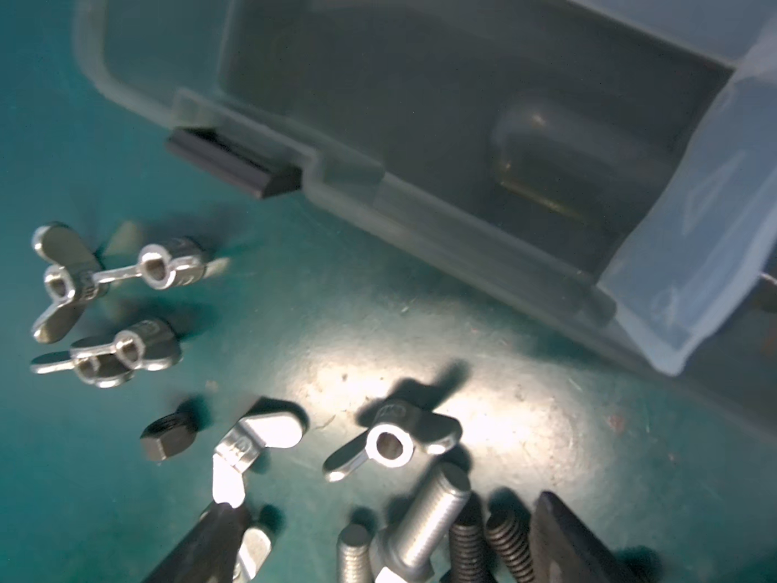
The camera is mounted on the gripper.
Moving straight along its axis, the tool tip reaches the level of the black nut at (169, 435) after 68 mm.
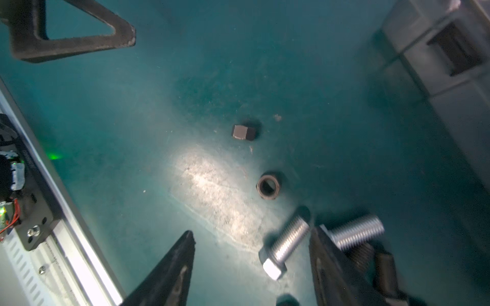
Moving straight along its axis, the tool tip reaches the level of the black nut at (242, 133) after 85 mm.
